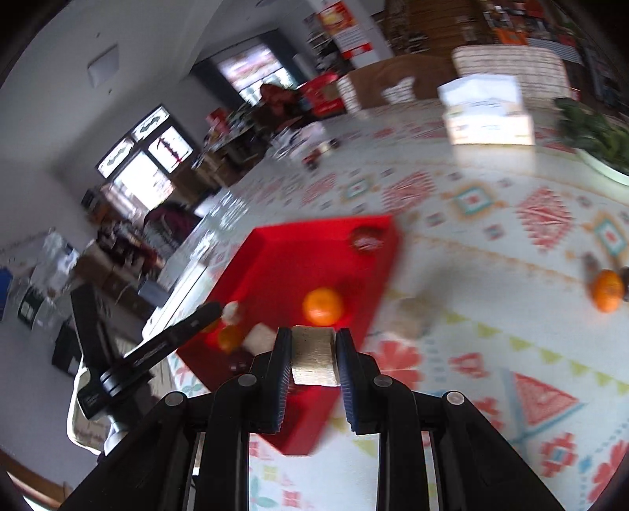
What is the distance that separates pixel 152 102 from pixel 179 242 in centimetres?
492.4

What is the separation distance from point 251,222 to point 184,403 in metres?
0.48

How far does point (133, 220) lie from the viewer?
11.940 ft

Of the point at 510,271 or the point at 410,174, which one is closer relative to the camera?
the point at 510,271

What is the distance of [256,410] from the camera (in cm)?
6.8

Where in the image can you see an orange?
(607,291)

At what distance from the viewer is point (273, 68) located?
4.73 metres

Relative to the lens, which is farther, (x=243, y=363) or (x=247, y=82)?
(x=247, y=82)

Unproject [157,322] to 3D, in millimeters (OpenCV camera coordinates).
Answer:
(-331, 110, 436)

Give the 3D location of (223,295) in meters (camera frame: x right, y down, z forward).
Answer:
(-0.131, 0.035, 0.348)

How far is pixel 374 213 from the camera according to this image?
30.5cm

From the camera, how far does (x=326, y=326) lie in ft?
0.71

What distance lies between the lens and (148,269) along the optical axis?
9.719 feet

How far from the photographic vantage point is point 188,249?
2.176 feet

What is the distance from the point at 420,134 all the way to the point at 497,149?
0.17 m

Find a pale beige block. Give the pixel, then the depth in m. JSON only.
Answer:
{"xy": [315, 356], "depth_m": 0.111}

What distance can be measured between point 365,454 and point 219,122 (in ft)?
15.29

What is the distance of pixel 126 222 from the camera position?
332.8 cm

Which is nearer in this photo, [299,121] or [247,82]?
[299,121]
